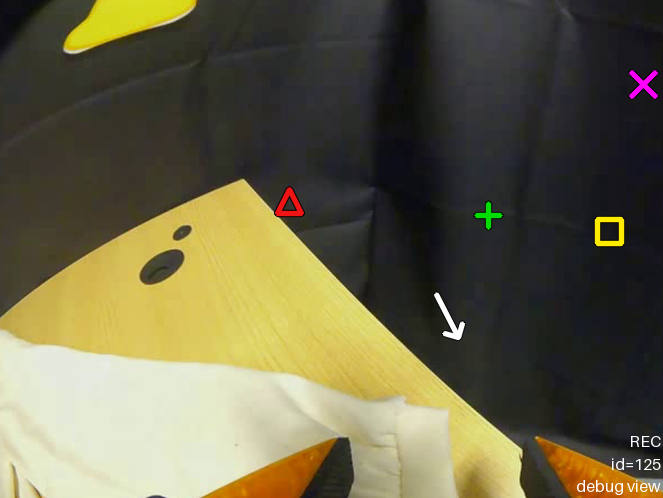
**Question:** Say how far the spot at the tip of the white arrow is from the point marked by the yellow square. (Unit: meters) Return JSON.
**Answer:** {"answer_m": 0.322}

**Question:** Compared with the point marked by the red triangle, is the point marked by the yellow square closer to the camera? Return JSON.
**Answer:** {"answer": true}

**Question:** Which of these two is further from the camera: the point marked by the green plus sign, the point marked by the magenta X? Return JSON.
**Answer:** {"answer": "point marked by the green plus sign"}

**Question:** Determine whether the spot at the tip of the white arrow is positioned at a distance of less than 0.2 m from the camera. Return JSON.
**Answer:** {"answer": false}

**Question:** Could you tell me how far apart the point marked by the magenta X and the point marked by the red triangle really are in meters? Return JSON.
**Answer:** {"answer_m": 0.540}

